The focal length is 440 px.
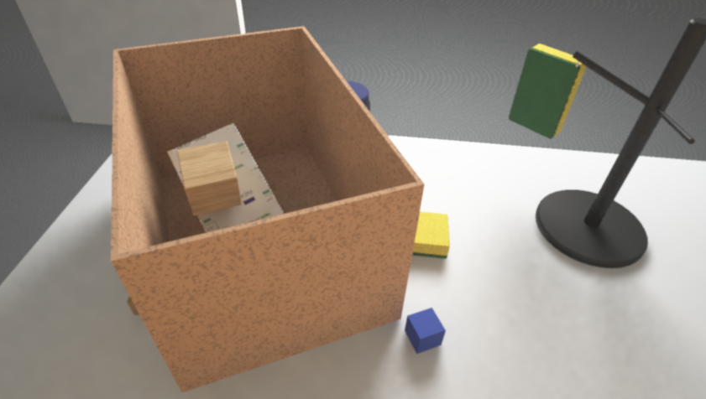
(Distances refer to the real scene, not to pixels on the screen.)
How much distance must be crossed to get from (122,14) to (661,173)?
66.72 inches

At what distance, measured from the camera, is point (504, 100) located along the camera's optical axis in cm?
217.2

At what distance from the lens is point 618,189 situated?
603 millimetres

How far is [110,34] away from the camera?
164.1 centimetres

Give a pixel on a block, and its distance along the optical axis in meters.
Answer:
(209, 178), 0.493 meters

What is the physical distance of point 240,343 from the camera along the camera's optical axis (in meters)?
0.455

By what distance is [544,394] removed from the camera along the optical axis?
0.483 meters

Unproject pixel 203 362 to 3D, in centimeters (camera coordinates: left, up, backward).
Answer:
(15.2, -16.7, -45.3)

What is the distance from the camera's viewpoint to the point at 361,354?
1.683ft

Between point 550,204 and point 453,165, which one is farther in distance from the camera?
point 453,165

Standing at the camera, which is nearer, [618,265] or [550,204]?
[618,265]

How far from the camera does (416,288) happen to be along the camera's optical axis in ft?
1.910

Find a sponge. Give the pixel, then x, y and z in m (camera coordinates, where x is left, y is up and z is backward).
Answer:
[546, 90], at (-0.271, 0.152, -0.623)

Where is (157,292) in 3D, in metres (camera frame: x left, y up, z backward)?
(0.160, -0.076, -0.364)

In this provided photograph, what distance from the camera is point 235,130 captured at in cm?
59.7

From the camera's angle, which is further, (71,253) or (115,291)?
(71,253)

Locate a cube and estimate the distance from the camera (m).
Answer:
(424, 330), 0.500 m

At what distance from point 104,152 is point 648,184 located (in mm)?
1831

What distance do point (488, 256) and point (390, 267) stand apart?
221 mm

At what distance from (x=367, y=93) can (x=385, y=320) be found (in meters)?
0.331
